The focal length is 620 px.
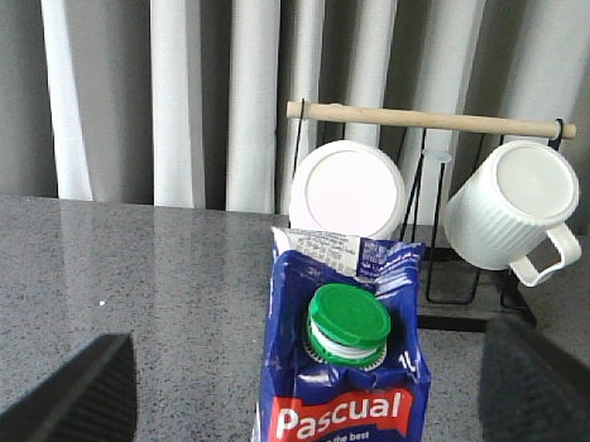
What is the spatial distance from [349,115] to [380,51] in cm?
14.0

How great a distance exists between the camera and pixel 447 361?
49.8 centimetres

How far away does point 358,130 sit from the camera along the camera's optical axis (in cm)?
64.1

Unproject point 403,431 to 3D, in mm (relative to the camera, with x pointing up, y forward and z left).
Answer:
(-76, 224, -39)

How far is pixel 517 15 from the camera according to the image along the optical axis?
0.637 metres

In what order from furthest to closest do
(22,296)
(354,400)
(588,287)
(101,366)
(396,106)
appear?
(396,106)
(588,287)
(22,296)
(354,400)
(101,366)

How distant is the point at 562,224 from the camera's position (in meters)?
0.461

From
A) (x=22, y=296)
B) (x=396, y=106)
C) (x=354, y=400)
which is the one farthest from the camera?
(x=396, y=106)

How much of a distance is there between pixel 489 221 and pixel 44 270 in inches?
15.59

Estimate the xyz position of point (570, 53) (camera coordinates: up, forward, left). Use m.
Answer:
(0.169, 0.615, -0.278)

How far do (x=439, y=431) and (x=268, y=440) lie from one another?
0.834ft

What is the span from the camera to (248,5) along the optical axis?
0.599 meters

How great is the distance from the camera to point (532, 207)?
1.497 ft

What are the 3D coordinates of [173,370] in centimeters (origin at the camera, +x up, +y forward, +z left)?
(-11.2, 47.1, 9.0)

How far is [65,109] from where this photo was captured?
66.8 cm

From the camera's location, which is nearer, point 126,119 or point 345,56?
point 345,56

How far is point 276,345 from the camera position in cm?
21.4

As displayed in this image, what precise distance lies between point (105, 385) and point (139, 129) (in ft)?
2.116

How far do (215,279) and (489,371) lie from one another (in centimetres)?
49.2

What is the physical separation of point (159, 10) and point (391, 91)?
254 mm

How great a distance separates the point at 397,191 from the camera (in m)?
0.446

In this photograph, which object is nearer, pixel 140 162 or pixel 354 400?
pixel 354 400

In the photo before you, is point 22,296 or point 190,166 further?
point 190,166
